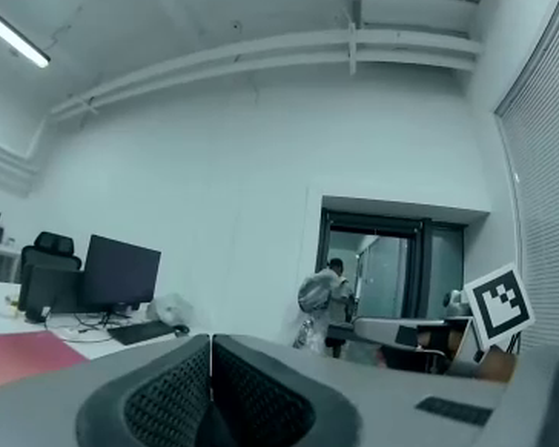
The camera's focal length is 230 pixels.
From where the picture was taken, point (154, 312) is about 127 centimeters away.
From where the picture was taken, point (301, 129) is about 180 centimeters away.
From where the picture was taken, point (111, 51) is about 186 centimeters away.
